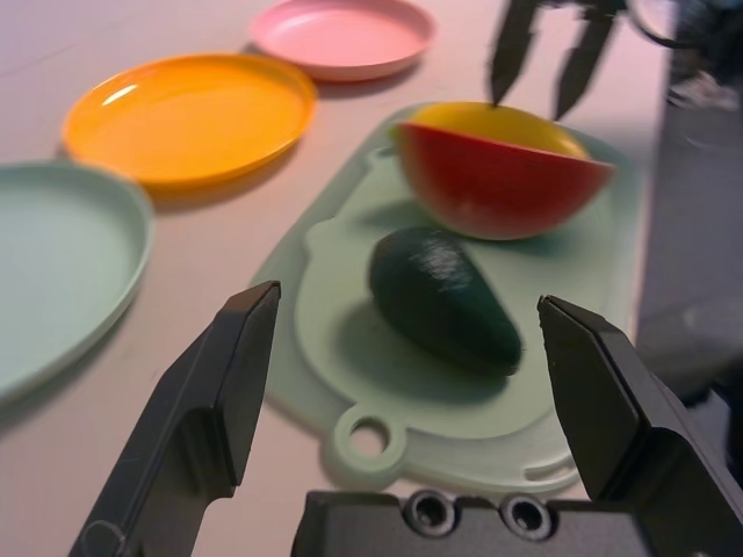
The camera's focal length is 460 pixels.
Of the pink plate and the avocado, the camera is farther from the pink plate.
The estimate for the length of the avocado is 3 inches.
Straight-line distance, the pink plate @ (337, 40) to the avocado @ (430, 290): 15 inches.
